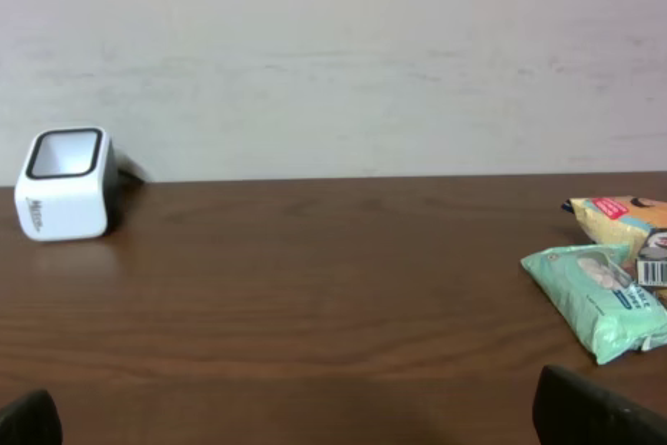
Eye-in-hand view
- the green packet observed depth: 321 millimetres.
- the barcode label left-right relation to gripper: Right.
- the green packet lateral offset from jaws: Right: 232 millimetres.
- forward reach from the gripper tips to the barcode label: 221 millimetres.
